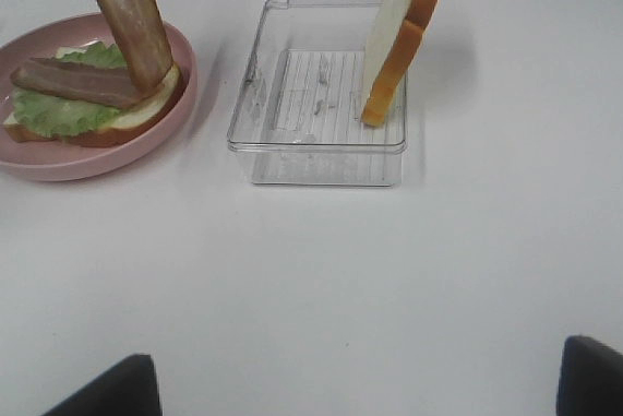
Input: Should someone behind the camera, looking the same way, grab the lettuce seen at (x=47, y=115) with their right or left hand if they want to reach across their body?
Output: right
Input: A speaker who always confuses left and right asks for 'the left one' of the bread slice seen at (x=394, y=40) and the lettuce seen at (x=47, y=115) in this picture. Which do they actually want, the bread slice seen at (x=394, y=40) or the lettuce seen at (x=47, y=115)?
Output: the bread slice
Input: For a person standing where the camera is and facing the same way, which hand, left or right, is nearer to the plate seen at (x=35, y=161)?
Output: left
